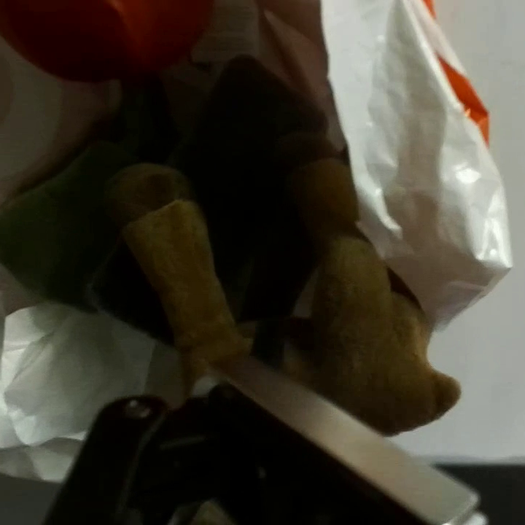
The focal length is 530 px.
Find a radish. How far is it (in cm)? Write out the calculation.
Position in the image: (106, 36)
Edges: (6, 41), (197, 41)
Size in pixels = 197 - 6 = 191 px
Actual size ~ 6.8 cm
Distance = focal length * actual size / size in pixels = 530 * 6.8 / 191 = 18.9 cm
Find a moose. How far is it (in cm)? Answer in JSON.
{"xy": [361, 327], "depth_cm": 16.9}
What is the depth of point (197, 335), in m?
0.176
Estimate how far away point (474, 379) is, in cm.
32.5
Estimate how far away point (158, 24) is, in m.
0.186
